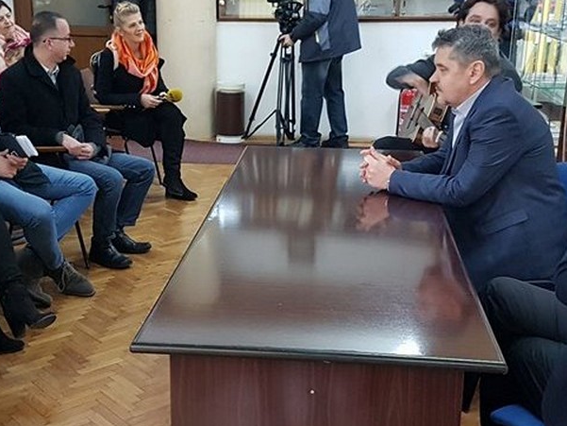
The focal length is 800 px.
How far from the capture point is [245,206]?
236cm

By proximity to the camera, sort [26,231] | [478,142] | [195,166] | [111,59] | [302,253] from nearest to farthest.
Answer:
[302,253], [478,142], [26,231], [111,59], [195,166]

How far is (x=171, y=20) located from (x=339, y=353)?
5.53m

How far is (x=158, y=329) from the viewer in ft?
5.13

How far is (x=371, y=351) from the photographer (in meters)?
1.51

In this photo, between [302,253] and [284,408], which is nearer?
[284,408]

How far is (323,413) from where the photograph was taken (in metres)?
1.62

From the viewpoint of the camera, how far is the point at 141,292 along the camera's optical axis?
374 centimetres

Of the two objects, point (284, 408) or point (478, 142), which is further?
point (478, 142)

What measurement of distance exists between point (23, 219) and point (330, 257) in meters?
1.74

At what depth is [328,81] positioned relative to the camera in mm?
6464

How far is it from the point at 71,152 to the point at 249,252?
2.19 meters

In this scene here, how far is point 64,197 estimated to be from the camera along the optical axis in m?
3.71

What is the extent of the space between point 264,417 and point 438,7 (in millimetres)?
6056

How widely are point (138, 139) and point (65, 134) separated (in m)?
1.11

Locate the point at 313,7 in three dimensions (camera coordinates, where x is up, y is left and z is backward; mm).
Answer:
(1567, -227, -6132)

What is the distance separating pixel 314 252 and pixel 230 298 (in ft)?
1.16

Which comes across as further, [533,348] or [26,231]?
[26,231]

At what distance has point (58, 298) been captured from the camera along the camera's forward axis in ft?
12.0

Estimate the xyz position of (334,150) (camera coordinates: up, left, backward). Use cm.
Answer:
(25, -20, -320)

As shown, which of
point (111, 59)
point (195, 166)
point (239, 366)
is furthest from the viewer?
point (195, 166)

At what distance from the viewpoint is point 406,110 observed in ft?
17.7

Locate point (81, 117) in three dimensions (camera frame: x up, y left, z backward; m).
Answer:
(0.51, 1.08, -4.23)
